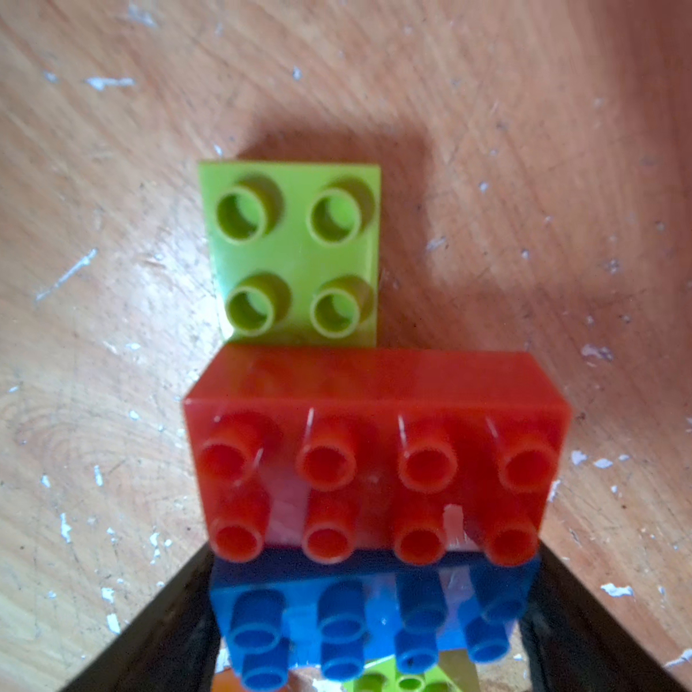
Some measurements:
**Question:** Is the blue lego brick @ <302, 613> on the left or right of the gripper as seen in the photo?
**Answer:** left

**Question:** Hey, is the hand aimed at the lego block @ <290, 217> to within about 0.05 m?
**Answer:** no

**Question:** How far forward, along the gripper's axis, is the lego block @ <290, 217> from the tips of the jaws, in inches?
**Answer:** 0.4 in

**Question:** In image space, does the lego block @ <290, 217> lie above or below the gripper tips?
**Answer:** above

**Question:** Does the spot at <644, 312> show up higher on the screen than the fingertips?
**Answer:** yes

